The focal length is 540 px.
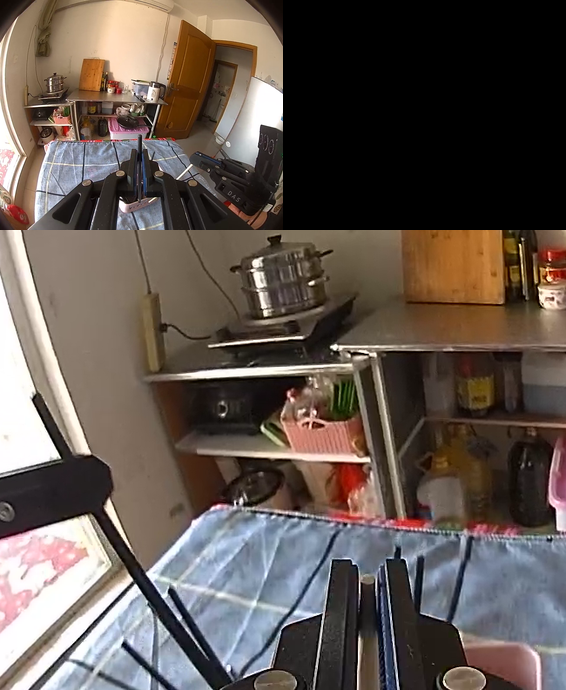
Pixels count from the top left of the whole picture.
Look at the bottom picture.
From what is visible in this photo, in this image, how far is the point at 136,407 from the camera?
5.303 ft

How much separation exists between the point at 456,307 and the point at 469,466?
492 mm

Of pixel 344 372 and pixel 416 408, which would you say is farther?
pixel 416 408

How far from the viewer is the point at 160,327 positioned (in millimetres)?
1599

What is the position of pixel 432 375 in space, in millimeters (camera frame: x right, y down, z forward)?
(434, -249, 1516)

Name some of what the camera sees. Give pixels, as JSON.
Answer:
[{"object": "black chopstick", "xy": [130, 555]}]

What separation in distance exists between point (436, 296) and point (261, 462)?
0.811 metres

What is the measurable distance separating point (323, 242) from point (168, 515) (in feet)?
3.396

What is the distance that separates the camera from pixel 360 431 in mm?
1387

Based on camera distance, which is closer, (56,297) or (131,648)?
(131,648)

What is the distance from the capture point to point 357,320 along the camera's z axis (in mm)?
1644

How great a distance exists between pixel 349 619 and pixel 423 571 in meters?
0.472

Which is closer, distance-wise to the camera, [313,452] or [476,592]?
[476,592]

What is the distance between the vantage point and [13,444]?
11.425ft

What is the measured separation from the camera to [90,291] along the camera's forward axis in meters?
1.421

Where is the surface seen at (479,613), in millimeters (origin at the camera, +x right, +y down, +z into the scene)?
(184, 149, 473)

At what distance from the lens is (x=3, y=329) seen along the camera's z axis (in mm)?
1372

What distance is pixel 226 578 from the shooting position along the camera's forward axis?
626mm
